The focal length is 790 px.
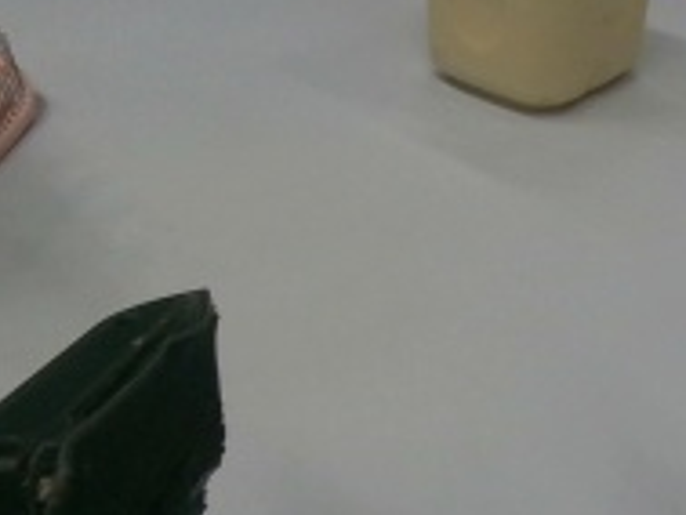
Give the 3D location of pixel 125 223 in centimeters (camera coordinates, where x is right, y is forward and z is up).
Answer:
(-7.6, 29.9, 1.2)

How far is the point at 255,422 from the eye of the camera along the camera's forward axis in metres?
0.21

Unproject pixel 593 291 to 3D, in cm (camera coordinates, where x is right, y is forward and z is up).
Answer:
(7.9, 24.0, -1.1)

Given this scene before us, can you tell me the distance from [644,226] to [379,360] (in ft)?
0.36

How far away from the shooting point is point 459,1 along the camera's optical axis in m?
0.34

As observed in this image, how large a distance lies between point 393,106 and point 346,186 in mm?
69

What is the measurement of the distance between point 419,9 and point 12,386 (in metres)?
0.32

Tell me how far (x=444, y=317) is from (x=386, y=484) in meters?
0.06

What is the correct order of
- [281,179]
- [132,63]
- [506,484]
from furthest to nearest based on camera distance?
1. [132,63]
2. [281,179]
3. [506,484]

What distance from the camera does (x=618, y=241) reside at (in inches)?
10.27

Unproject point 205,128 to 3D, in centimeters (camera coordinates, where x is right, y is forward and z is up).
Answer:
(-5.7, 35.6, 5.5)

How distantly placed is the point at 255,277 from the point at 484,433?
0.326ft

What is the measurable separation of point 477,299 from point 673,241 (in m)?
0.07

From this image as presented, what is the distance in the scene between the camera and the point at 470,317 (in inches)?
9.34

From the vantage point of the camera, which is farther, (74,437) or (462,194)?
(462,194)

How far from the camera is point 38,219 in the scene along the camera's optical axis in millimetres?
307

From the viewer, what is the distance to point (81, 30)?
1.520 ft

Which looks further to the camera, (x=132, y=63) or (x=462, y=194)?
(x=132, y=63)

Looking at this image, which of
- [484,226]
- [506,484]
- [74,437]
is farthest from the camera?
[484,226]

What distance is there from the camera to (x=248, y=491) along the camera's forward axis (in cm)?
19.5

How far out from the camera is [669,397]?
201 millimetres

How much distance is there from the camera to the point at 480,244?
266mm

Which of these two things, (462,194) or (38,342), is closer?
(38,342)
